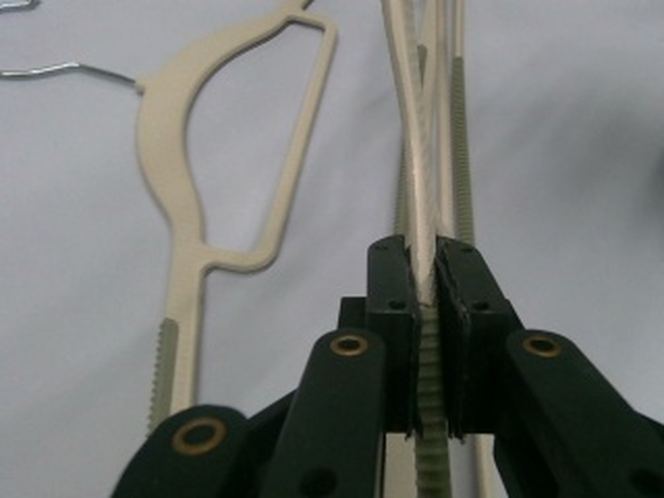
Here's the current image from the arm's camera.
- If you stretched a string from the surface at (67, 196) straight to the surface at (623, 67), how long would it be?
[A] 305 mm
[B] 667 mm
- [A]
- What's the straight distance from the surface at (144, 187) over to the surface at (65, 48)?
[A] 157 mm
[B] 45 mm
[C] 84 mm
- [C]
- Give me the range from the camera to the surface at (144, 187).
[A] 98 mm
[B] 173 mm
[C] 56 mm
[D] 306 mm
- [B]
- Estimate the true distance between the surface at (528, 245) and the surface at (196, 46).
[A] 92 mm
[B] 636 mm
[C] 175 mm
[D] 334 mm
- [C]
- How far off is the surface at (65, 48) from whoever took this picture?
[A] 328 mm
[B] 526 mm
[C] 204 mm
- [C]
